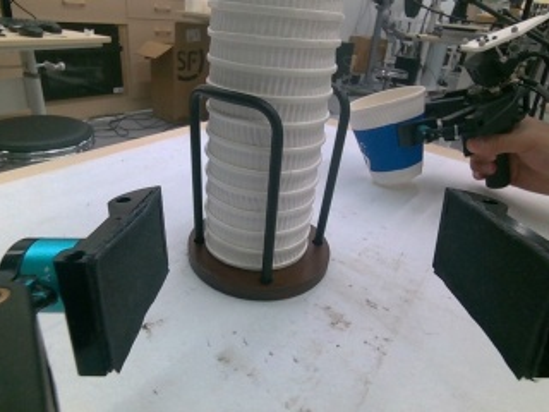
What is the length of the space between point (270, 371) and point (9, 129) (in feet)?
3.902

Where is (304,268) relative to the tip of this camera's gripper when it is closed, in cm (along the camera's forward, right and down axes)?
(15.0, 1.4, 3.7)

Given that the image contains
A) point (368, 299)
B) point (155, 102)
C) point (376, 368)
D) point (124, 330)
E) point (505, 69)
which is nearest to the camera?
point (124, 330)

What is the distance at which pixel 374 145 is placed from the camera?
408 mm

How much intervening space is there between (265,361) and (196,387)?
0.039 metres

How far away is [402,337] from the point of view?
229 millimetres

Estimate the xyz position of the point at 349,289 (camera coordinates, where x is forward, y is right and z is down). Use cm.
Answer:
(26.5, 5.3, 5.9)

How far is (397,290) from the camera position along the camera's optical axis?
0.880 ft

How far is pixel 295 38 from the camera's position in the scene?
0.188 metres

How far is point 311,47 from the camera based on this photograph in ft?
0.629

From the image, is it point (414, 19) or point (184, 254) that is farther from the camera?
point (414, 19)

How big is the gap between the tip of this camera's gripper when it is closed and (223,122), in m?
0.121

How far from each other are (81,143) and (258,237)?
103.0cm

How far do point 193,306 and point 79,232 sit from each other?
4.98 inches

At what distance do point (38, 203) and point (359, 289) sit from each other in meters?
0.283

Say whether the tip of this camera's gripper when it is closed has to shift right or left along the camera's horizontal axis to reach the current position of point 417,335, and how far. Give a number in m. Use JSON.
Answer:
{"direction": "right", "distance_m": 0.082}

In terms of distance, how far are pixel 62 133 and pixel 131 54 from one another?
1791 millimetres

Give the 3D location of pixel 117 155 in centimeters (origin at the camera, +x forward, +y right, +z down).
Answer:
(43.7, -18.6, -6.0)

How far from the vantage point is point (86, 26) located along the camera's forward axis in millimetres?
2319

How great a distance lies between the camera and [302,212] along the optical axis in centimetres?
24.8

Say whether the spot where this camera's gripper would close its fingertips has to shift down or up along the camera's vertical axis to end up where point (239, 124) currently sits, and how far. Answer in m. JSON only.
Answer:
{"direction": "up", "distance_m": 0.053}

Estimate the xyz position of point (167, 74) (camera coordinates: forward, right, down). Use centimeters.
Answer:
(249.1, -72.4, -88.5)

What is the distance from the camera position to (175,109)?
2565mm

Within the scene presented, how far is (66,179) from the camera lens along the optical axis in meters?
0.372

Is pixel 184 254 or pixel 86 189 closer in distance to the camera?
pixel 184 254

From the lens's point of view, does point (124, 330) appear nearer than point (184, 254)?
Yes

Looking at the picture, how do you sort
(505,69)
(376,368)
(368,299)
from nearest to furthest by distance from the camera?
(376,368) < (368,299) < (505,69)
